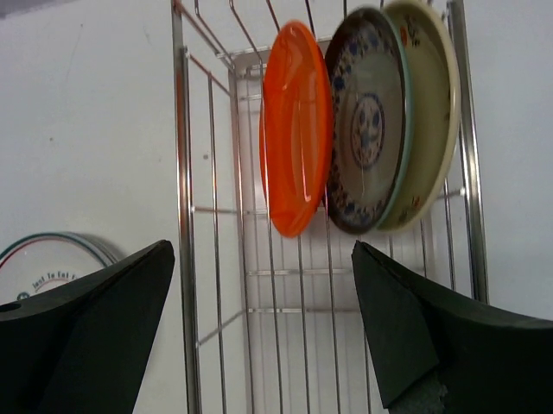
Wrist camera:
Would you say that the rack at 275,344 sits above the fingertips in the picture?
no
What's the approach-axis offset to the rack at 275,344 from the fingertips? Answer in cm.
3.0cm
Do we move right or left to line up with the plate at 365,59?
right
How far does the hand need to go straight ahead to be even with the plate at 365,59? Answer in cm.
15.0cm
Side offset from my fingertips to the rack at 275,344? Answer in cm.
0.4cm to the right
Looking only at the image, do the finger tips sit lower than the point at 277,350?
no
